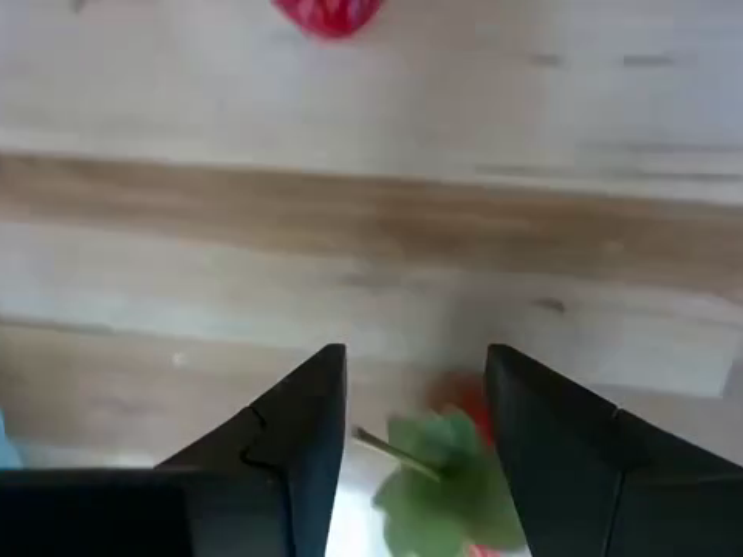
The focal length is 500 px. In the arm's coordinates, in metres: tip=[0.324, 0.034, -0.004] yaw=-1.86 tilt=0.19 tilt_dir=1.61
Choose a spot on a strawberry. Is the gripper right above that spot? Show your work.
Strawberry: pixel (441, 466)
Going straight down, the gripper lands at: (430, 348)
Gap right in the picture ~ 0.004 m
Gap up in the picture ~ -0.027 m
Picture right, in the arm's axes = (cos(yaw), sin(yaw)) = (cos(-1.86), sin(-1.86)) = (-0.285, -0.958)
Picture up, in the arm's axes = (-sin(yaw), cos(yaw)) = (0.958, -0.285)
Move = gap right * picture right + gap up * picture up = 0.004 * (-0.285, -0.958) + (-0.027) * (0.958, -0.285) = (-0.027, 0.004) m
Goal = tip + move = (0.324, 0.034) + (-0.027, 0.004) = (0.297, 0.038) m
Distance to move = sqrt((-0.027)**2 + 0.004**2) = 0.027 m
Lined up (within 0.02 m)? 0.027 >= 0.02, so no
